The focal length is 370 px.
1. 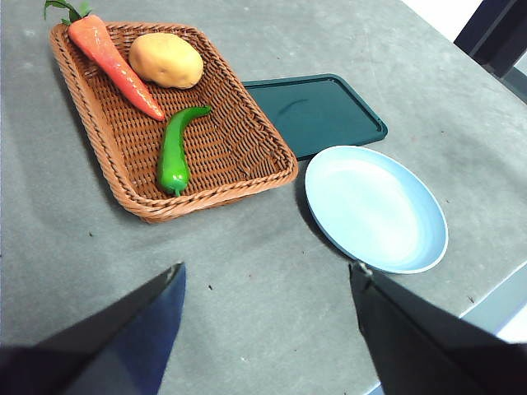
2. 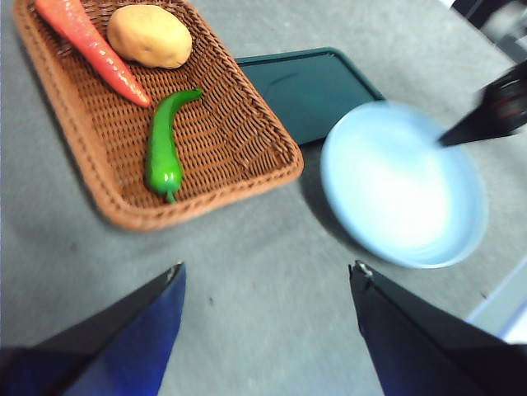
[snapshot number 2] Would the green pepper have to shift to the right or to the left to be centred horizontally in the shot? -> right
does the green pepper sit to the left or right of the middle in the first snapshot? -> left
